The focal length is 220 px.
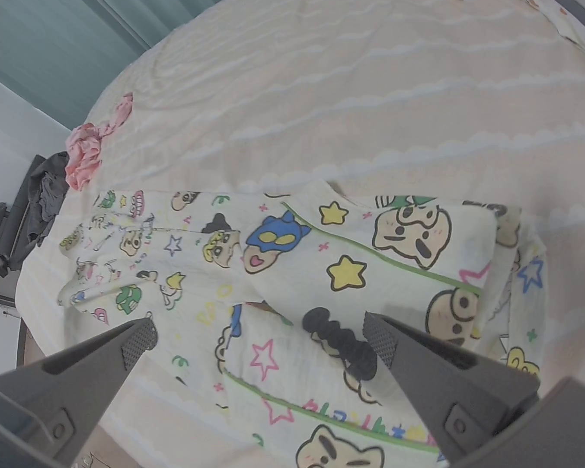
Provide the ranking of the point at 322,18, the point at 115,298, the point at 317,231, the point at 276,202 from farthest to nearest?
the point at 322,18 → the point at 115,298 → the point at 276,202 → the point at 317,231

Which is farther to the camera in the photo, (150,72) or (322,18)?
(150,72)

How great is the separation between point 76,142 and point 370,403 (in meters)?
0.894

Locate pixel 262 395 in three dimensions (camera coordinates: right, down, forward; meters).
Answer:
(-0.016, 0.105, 0.128)

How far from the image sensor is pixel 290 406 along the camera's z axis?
12.0 cm

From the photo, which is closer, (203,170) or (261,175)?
(261,175)

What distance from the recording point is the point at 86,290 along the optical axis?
237 mm

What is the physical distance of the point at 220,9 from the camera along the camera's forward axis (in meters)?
0.584

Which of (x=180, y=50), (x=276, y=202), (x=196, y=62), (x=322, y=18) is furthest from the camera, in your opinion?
(x=180, y=50)

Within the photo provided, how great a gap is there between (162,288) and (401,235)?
0.761 ft

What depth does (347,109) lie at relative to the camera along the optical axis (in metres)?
0.211

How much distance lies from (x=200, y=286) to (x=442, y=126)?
0.254m

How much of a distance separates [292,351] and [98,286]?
28.5 cm

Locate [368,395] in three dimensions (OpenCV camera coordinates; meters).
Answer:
(0.045, 0.090, 0.112)

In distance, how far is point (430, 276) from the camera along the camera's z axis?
4.12 inches

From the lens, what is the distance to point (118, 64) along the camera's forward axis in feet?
3.384

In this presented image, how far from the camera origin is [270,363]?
5.27 inches

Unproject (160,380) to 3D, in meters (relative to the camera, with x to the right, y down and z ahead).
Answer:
(-0.132, 0.162, 0.191)

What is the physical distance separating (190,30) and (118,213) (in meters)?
0.844

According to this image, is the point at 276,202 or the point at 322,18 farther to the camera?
the point at 322,18

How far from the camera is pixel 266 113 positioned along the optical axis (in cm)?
25.2

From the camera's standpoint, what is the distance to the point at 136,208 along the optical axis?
29.3 cm

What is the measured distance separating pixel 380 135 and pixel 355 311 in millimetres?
157
